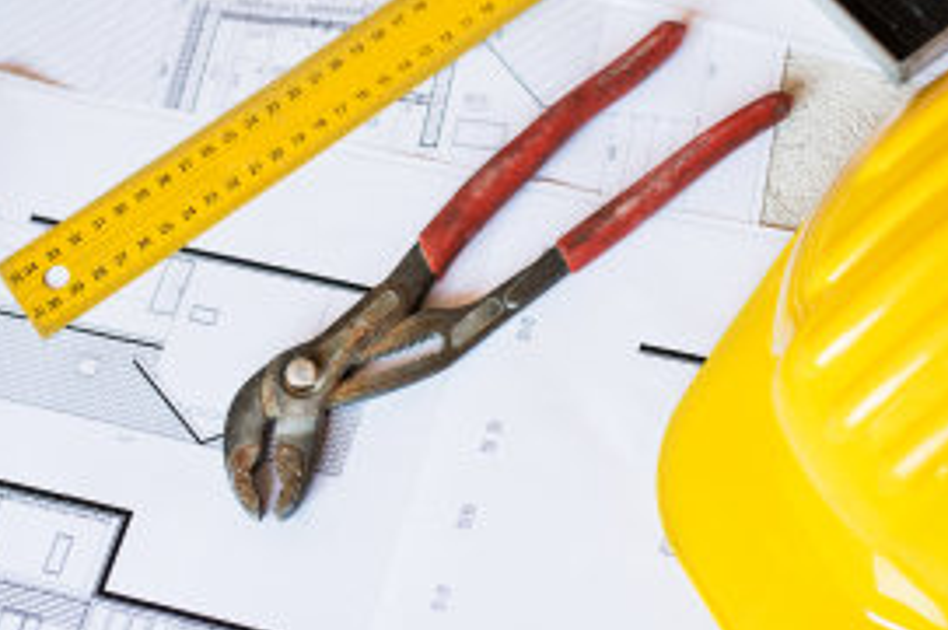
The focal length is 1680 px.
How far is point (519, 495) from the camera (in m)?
0.606
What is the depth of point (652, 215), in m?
0.637
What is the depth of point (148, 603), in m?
0.595
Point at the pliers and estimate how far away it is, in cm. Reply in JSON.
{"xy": [456, 330], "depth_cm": 61.0}
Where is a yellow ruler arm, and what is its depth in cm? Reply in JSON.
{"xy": [362, 75], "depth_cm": 66.6}
